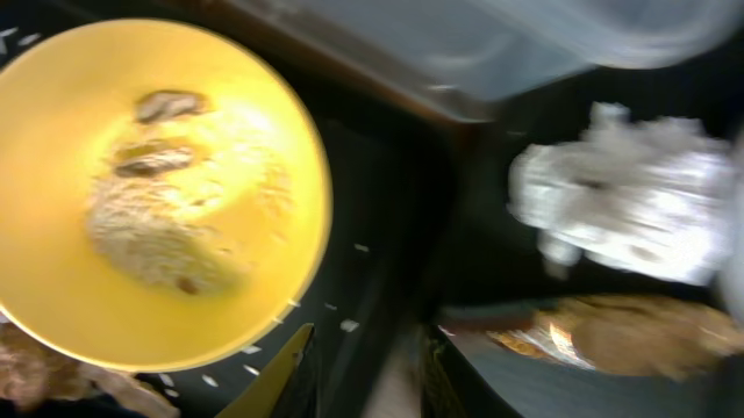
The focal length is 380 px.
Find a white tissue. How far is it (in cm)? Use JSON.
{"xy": [621, 192], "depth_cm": 15.3}
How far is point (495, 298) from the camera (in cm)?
19.2
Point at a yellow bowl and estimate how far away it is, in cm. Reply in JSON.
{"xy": [128, 325], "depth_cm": 15.1}
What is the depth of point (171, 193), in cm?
16.6
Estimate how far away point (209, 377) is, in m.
0.182
